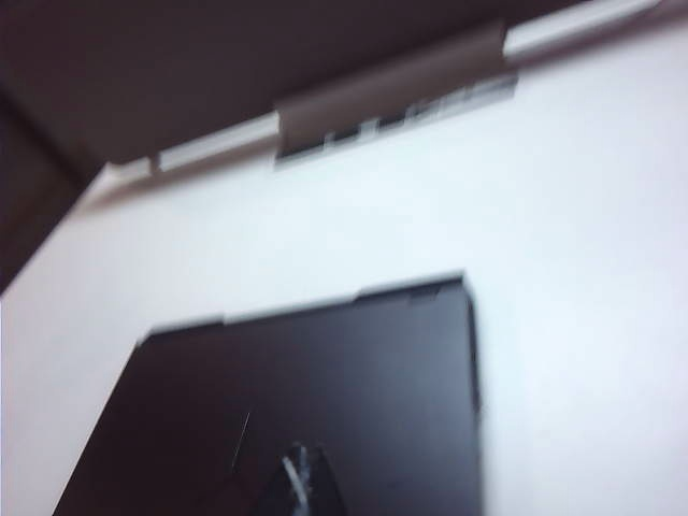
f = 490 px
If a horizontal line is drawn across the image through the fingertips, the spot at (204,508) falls below it.
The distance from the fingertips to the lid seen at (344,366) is 303 millimetres.
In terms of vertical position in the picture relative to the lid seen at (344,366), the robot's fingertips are further down.
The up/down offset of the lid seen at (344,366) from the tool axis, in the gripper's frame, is 200 millimetres down.
